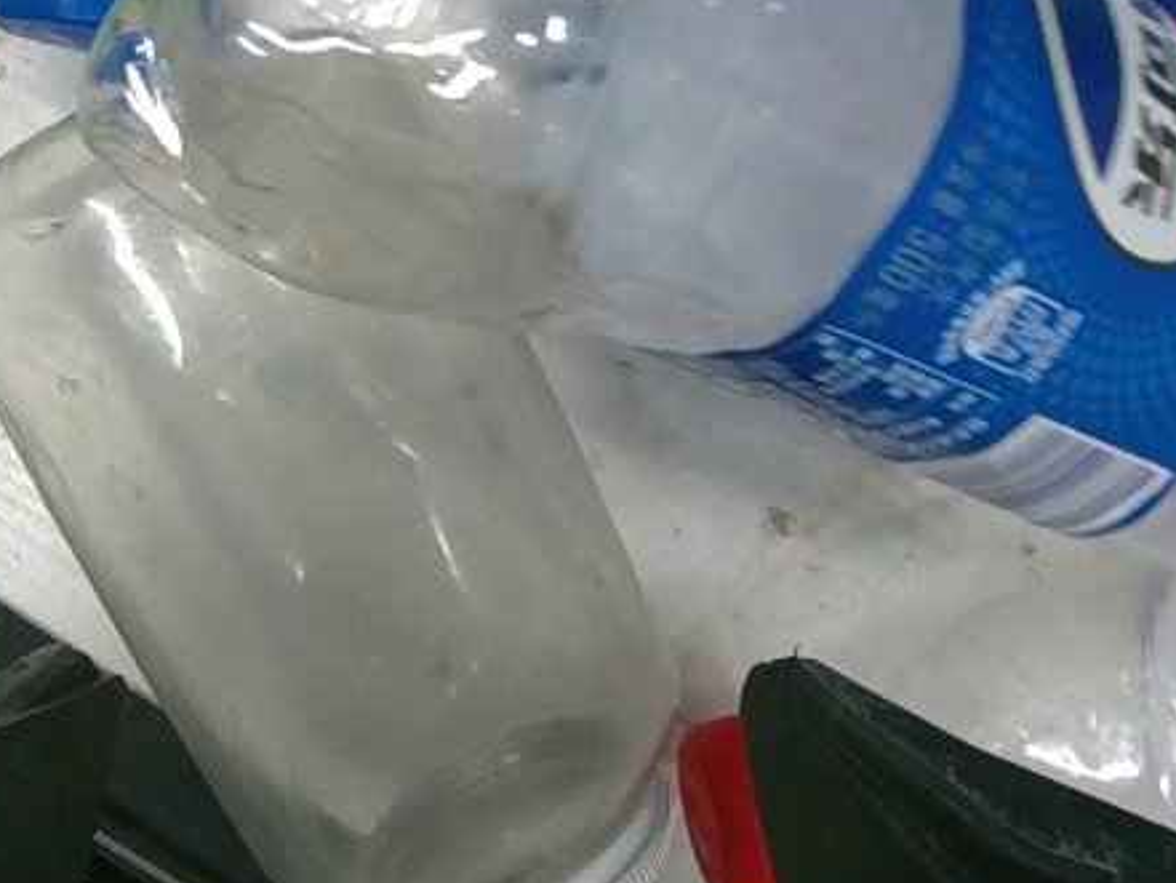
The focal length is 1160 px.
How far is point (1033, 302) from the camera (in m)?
0.12
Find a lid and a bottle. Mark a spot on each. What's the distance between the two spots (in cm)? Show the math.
Lid: pixel (710, 761), depth ≈ 19.4 cm
Bottle: pixel (500, 660), depth ≈ 19.8 cm
Difference across the image ≈ 3.9 cm
Depth difference = 19.8 - 19.4 = 0.4 cm
Straight-line distance = √(difference across the image² + depth difference²) = √(3.9² + 0.4²) = 3.9 cm
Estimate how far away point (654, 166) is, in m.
0.11
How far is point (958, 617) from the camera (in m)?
0.23
